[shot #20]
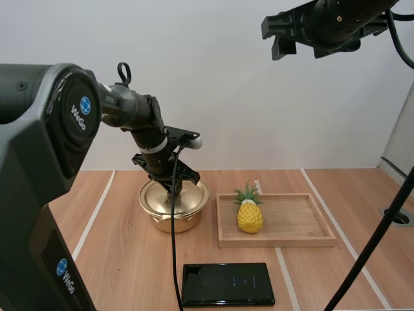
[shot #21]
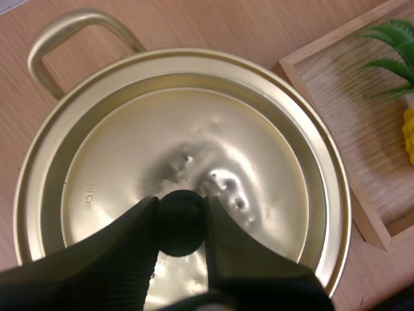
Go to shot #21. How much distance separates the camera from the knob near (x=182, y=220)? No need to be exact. 118 mm
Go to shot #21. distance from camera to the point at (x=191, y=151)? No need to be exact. 145 mm
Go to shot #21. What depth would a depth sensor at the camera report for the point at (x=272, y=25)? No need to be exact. 209 mm
